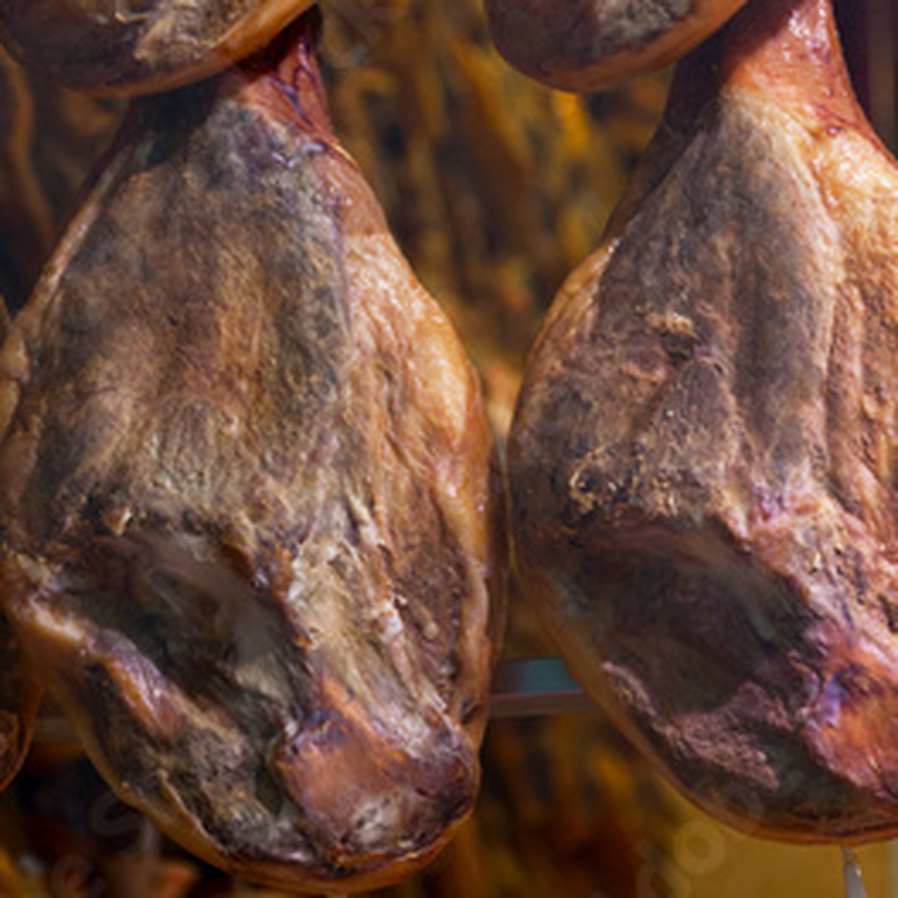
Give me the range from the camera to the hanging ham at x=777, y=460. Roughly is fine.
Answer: ~56 in.
